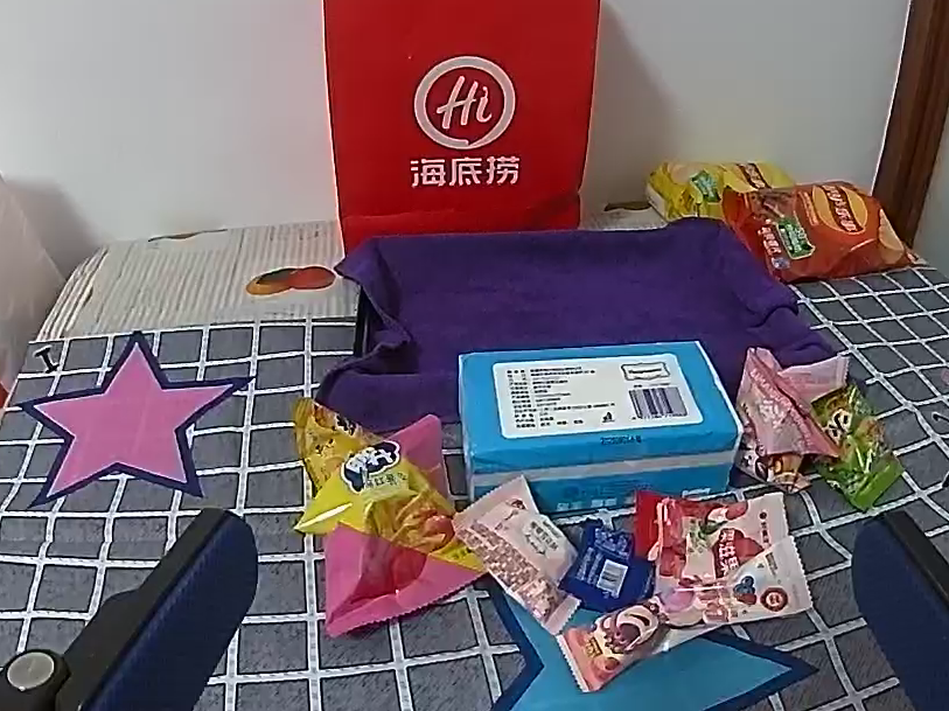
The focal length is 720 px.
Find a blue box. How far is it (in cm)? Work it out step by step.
Position in the image: (599, 424)
Endpoints: (463, 434), (738, 421)
Apparent span = sqrt((738 - 463)**2 + (434 - 421)**2) = 275 px
Real span ~ 15.7 cm
Distance = focal length * real span / apparent span = 720 * 15.7 / 275 = 41.1 cm
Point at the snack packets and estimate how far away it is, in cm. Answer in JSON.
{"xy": [684, 563], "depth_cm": 34.8}
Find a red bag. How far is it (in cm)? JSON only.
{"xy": [462, 83], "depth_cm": 57.0}
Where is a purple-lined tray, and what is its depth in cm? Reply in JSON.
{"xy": [558, 294], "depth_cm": 61.1}
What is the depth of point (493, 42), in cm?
55.5
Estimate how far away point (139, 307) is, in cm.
56.5
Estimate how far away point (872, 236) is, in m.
0.671
